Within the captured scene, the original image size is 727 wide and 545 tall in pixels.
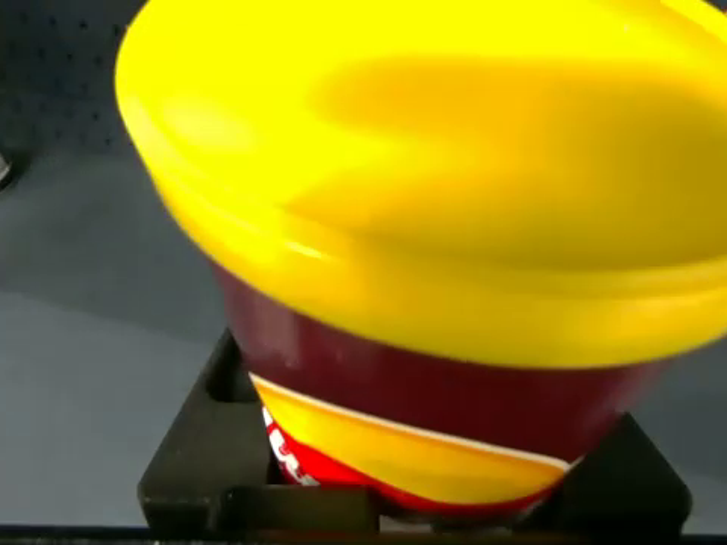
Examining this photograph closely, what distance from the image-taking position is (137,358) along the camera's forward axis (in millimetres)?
295

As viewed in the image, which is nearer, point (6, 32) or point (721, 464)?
point (721, 464)

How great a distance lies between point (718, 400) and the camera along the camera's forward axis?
29.3cm

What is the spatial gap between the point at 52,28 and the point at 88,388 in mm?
271

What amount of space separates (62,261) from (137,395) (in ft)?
0.43

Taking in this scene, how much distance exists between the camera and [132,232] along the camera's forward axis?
0.36 metres

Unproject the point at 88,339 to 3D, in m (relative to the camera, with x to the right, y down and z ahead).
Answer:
(-0.171, 0.042, 0.302)

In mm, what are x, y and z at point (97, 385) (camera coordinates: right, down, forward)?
(-155, 66, 283)

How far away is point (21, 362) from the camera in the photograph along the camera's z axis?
0.29m

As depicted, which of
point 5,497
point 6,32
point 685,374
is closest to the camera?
point 5,497

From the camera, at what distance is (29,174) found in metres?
0.40

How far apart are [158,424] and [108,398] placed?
0.04 meters

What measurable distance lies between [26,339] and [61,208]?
123mm

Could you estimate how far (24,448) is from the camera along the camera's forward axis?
0.843 ft

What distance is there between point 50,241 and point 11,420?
141mm

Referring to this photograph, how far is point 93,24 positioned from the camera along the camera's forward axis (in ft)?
1.15

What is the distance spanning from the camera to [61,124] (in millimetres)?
413

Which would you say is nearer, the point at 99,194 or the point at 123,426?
the point at 123,426

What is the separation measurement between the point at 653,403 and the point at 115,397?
1.009 ft

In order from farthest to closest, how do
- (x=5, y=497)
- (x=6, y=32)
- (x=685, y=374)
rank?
(x=6, y=32) → (x=685, y=374) → (x=5, y=497)

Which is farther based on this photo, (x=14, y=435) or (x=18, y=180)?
(x=18, y=180)

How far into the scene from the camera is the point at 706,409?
288mm

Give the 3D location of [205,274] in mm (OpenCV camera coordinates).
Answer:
(-109, 2, 340)
